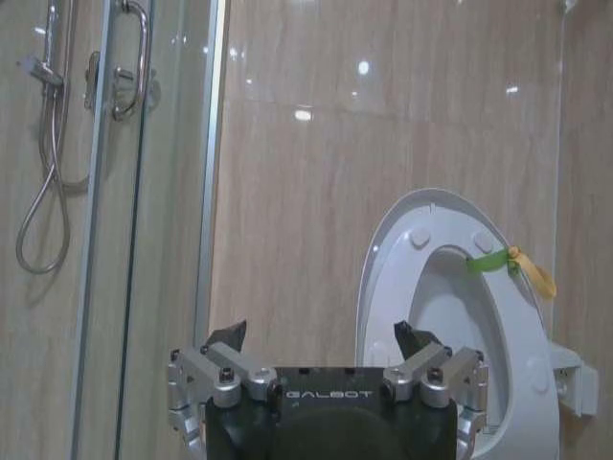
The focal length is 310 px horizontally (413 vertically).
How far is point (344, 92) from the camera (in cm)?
96.5
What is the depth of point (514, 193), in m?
0.962
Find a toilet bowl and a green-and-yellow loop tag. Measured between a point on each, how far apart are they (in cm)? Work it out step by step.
Toilet bowl: pixel (418, 282), depth ~ 62.3 cm
Green-and-yellow loop tag: pixel (511, 258), depth ~ 60.4 cm
Gap across the image ~ 18.5 cm
Depth gap = 62.3 - 60.4 = 1.9 cm
Distance = sqrt(gap across the image**2 + depth gap**2) = sqrt(18.5**2 + 1.9**2) = 18.6 cm
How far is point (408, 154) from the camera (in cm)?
96.1
